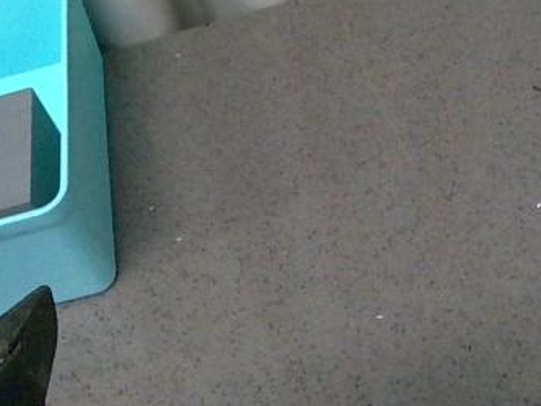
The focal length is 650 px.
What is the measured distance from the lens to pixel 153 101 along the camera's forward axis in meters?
0.48

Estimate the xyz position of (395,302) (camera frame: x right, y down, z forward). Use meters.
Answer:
(0.069, 0.055, 0.363)

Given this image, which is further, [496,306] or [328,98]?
[328,98]

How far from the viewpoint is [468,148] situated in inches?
16.29

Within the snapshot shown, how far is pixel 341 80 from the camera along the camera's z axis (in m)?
0.46

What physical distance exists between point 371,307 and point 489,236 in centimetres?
8.2

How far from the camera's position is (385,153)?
1.380ft

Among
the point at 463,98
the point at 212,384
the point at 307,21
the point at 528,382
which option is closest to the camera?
the point at 528,382

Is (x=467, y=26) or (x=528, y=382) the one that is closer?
(x=528, y=382)

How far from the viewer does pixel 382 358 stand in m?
0.35

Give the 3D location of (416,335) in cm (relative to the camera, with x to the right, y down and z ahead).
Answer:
(7.8, 7.0, 35.1)

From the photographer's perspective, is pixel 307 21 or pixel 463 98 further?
pixel 307 21

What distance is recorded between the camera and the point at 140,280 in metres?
0.40

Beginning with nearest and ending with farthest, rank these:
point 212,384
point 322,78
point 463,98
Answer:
point 212,384, point 463,98, point 322,78

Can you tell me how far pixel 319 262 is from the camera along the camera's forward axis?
383 mm

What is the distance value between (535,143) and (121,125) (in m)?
0.28

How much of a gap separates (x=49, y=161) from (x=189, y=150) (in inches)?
4.05

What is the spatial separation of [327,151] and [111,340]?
0.18m

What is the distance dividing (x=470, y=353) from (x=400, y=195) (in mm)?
104

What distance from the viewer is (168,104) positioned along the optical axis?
1.560 ft

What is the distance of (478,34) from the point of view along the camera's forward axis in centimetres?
47.1

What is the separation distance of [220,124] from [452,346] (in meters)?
0.22

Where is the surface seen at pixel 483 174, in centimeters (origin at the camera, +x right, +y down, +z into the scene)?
(13.1, -1.8, 40.1)
